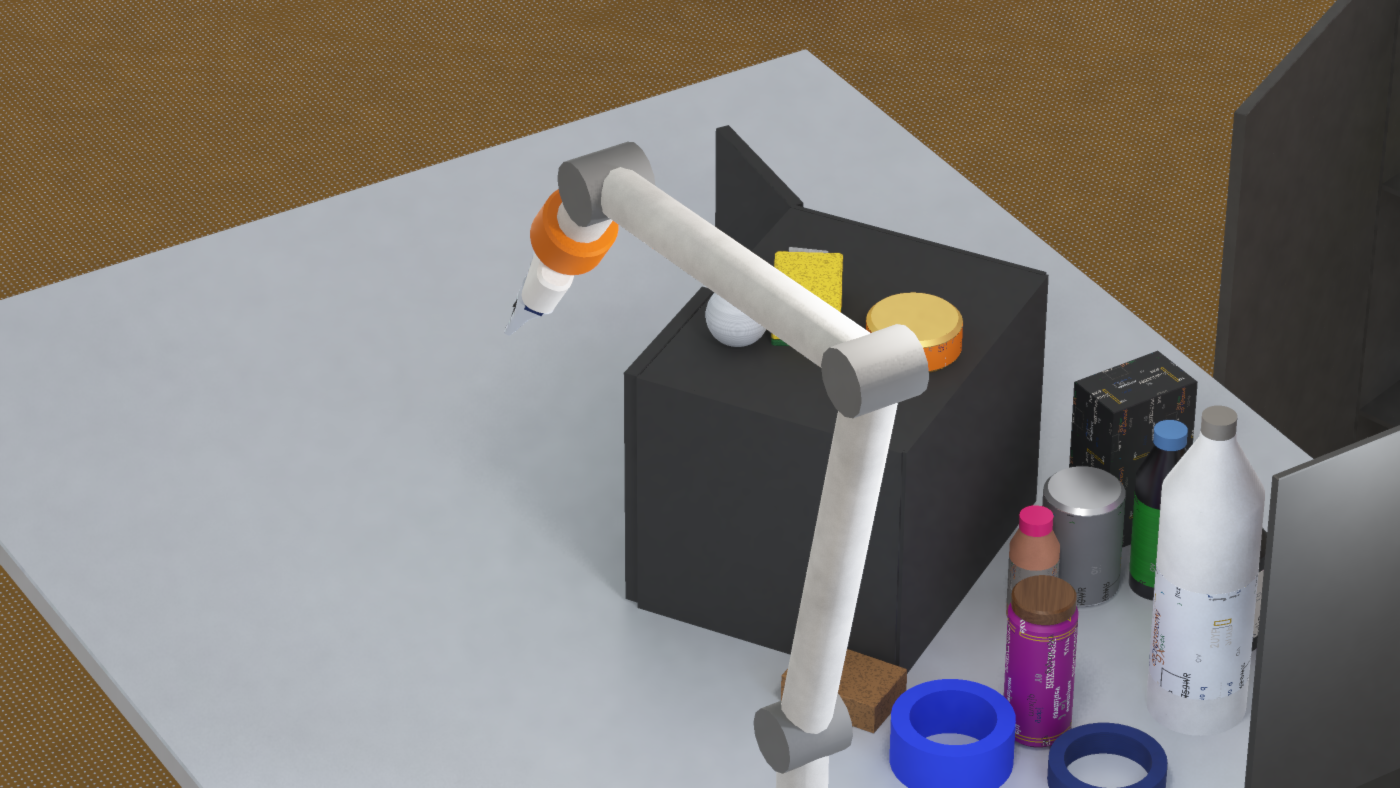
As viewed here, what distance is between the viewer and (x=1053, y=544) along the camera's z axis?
4.164 meters

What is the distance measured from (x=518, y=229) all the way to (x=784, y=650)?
74.8 centimetres

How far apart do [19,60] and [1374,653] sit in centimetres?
347.5

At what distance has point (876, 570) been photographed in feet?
13.356

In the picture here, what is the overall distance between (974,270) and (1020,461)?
0.625 feet

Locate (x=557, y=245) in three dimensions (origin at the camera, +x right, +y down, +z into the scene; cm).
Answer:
(-11.7, -12.2, 383.4)

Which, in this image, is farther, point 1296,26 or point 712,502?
point 1296,26

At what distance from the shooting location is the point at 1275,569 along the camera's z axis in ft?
12.016

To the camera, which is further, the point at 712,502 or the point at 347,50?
the point at 347,50

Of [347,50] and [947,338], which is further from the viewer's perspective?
[347,50]

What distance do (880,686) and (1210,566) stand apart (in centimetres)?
31.8

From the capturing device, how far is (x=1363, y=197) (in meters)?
5.315

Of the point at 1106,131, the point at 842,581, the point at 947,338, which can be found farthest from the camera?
the point at 1106,131

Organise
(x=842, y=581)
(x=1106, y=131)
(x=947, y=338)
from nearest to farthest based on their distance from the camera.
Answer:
1. (x=842, y=581)
2. (x=947, y=338)
3. (x=1106, y=131)

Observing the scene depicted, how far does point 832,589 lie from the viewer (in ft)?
11.893

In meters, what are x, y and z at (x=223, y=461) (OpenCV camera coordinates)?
(-0.451, 0.064, 4.412)

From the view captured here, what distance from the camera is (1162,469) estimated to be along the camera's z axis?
164.00 inches

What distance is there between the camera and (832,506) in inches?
140.42

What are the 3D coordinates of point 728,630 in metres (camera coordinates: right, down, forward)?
(0.026, 0.213, 4.189)

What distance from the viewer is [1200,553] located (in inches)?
156.16

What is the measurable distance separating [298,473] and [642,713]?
488 mm

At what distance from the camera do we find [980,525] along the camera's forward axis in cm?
422.9

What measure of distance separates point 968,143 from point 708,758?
270.3cm
